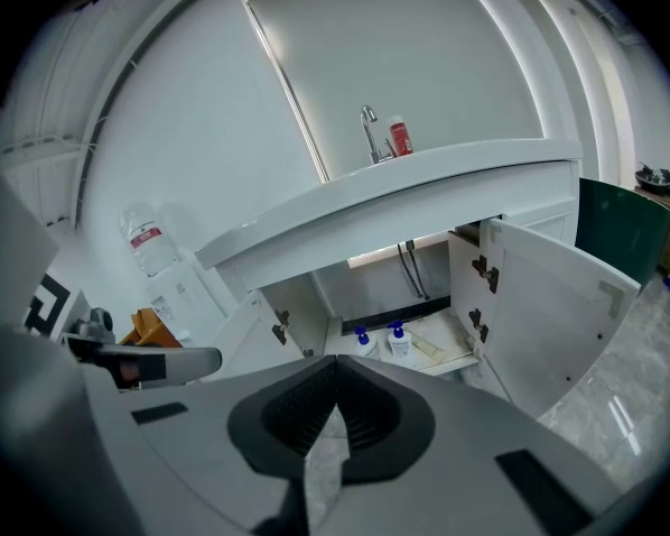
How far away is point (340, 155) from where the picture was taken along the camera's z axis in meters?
0.754

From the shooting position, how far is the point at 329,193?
251mm

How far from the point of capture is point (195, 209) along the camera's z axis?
0.792 m

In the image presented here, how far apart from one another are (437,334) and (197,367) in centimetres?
70.6

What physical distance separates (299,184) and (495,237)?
0.740m

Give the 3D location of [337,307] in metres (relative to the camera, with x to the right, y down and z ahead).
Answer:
(0.016, 0.231, 0.967)

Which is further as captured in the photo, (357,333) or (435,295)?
(435,295)

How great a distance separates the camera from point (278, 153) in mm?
666

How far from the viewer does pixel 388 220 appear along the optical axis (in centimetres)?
28.4

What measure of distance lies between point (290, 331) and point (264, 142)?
80.5 centimetres

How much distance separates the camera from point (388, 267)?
0.847m

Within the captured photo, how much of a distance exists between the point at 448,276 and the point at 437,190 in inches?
28.46

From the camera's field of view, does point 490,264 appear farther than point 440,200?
Yes

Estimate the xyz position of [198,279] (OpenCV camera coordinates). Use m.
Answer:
(-0.930, 0.079, 0.989)

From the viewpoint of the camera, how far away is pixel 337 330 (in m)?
0.805

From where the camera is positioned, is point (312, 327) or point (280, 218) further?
point (312, 327)

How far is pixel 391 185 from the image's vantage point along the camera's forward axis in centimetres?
23.8

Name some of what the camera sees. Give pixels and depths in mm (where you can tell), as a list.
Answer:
- tap [365, 120]
- red bottle [400, 135]: 517 mm
